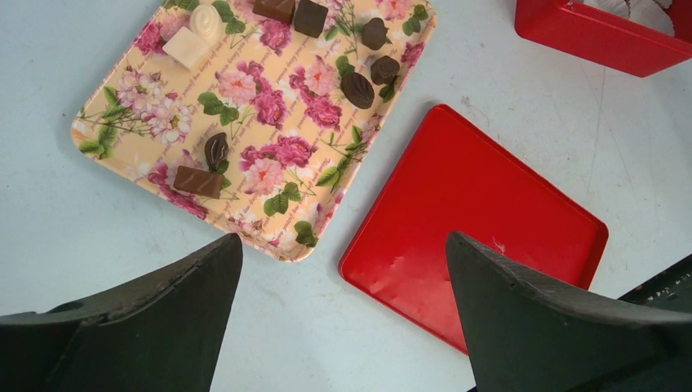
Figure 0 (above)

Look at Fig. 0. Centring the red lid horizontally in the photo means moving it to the left.
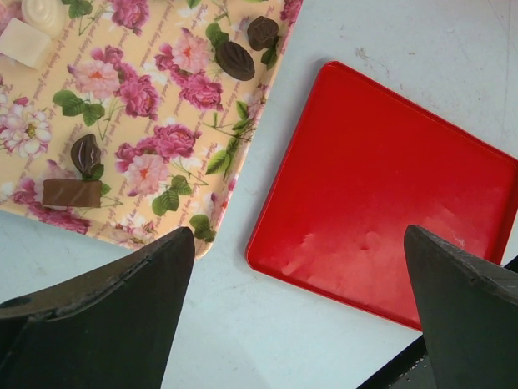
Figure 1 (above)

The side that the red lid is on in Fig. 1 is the right.
